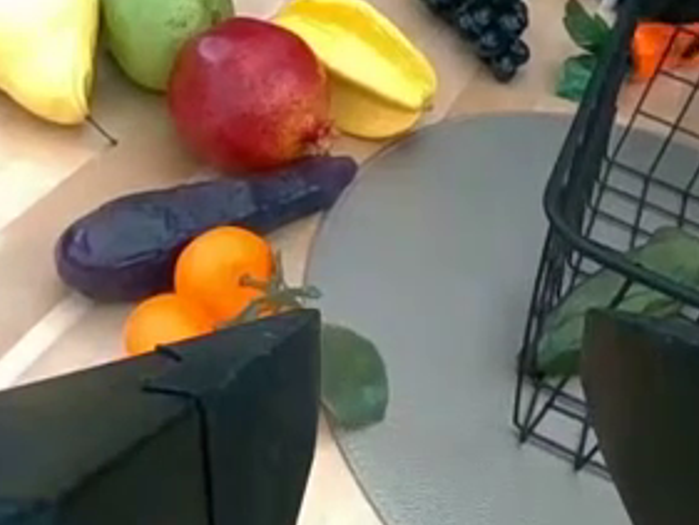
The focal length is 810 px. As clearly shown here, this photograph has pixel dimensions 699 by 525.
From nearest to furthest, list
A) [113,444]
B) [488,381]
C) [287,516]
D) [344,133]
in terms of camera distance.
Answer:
[113,444] < [287,516] < [488,381] < [344,133]

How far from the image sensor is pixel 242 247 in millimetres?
363

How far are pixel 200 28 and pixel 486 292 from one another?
0.221 meters

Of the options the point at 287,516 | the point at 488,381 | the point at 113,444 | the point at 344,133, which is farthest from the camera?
the point at 344,133

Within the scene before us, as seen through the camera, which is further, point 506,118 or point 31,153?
point 506,118

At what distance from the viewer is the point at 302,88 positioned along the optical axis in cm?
42.3

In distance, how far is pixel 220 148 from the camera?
0.425 metres

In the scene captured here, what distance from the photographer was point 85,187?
43.3 cm

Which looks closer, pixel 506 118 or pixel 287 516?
pixel 287 516

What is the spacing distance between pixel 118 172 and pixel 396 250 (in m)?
0.160

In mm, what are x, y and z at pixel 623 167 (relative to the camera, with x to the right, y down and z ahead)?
(189, -65, 546)

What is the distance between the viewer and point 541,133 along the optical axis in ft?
1.865

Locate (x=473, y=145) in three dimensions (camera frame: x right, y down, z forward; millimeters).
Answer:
(85, -80, 541)

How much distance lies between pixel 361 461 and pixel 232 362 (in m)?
0.281

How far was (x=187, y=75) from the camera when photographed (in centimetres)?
42.3

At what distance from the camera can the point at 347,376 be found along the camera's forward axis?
1.122 feet

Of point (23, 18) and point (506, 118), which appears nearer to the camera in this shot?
point (23, 18)

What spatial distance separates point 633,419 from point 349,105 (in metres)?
0.418

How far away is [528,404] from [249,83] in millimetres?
210

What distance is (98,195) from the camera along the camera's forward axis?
43.2 cm

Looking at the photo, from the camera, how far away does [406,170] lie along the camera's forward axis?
0.502m

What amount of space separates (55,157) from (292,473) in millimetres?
398

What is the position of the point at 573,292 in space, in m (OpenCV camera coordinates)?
(0.108, 0.014, 0.386)
